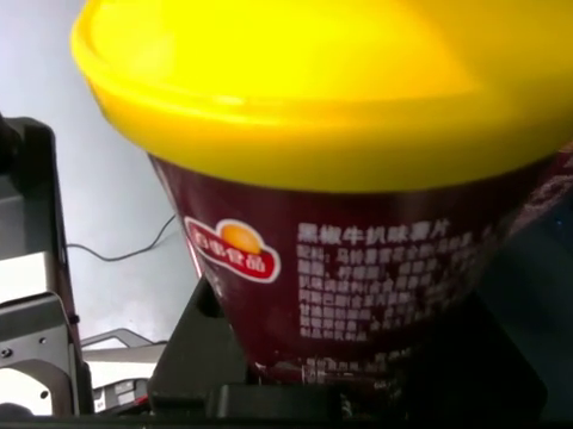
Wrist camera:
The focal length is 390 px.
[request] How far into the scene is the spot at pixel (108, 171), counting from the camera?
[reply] The z-distance from the camera to the spot at pixel (108, 171) is 145.4 centimeters.
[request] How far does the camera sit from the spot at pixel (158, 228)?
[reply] The spot at pixel (158, 228) has a depth from the camera of 135.3 centimeters.
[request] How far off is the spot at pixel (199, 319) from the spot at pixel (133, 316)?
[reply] The Euclidean distance from the spot at pixel (133, 316) to the spot at pixel (199, 319) measures 128.0 centimeters.
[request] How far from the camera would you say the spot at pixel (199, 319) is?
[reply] The camera sees the spot at pixel (199, 319) at a depth of 8.7 centimeters.
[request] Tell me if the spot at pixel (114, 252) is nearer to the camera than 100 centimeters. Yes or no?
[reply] No.
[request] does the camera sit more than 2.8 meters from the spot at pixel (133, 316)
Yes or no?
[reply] No.
